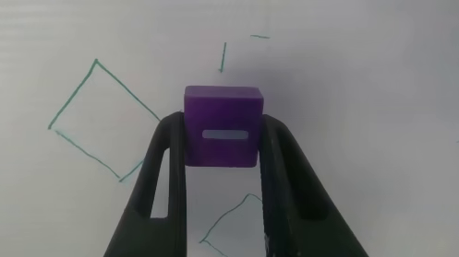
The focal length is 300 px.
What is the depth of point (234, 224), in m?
0.19
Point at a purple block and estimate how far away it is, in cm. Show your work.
Pixel: (223, 110)
Edges: (185, 125), (260, 127)
Size in the image = √((260 - 185)² + (127 - 125)²) = 75 px
Real size ≈ 2.9 cm
Depth = focal length × real size / size in the image = 300 × 2.9 / 75 = 11.6 cm
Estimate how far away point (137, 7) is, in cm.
13.0
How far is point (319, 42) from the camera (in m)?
0.14
